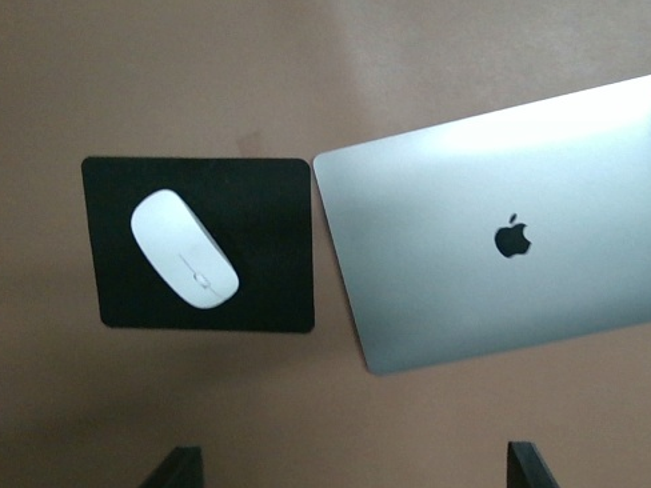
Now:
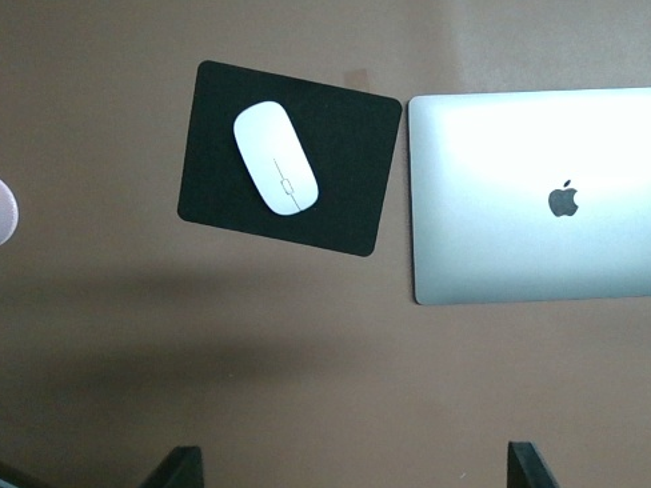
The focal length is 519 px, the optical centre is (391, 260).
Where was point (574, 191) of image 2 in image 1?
[522, 226]
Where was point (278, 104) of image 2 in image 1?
[172, 191]
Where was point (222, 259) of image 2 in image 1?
[158, 361]
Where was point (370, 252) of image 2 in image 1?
[310, 328]
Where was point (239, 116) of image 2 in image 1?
[135, 213]
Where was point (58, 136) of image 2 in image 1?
out of view
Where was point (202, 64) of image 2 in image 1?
[84, 162]
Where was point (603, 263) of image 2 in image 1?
[573, 298]
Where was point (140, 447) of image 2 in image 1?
out of view
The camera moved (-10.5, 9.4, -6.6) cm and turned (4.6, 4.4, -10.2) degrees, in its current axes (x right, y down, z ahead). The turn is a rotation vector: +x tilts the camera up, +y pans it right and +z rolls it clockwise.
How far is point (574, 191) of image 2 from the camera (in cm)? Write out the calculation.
Same point in image 1: (522, 226)
Lens distortion: small
Corrected for the turn = (522, 226) rotated by (-4.6, -4.4, 10.2) degrees = (481, 288)
Shift in y = 288 − 191 = 97 px
Pixels from centre = 288 − 260 = 28 px
Depth = (focal length × move down − pixels from centre × move ahead) ÷ shift = (519 × 9.4 − 28 × (-6.6)) ÷ 97 = (4878.6 − (-184.8)) ÷ 97 = 5063.4 ÷ 97 = 52.2 cm
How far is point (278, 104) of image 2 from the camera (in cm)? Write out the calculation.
Same point in image 1: (172, 191)
Lens distortion: small
Corrected for the turn = (172, 191) rotated by (-4.6, -4.4, 10.2) degrees = (139, 189)
Shift in x = 139 − 278 = -139 px
Pixels from centre = 139 − 391 = -252 px
Depth = (focal length × move right − pixels from centre × move ahead) ÷ shift = (519 × (-10.5) − (-252) × (-6.6)) ÷ (-139) = (-5449.5 − 1663.2) ÷ (-139) = -7112.7 ÷ (-139) = 51.2 cm
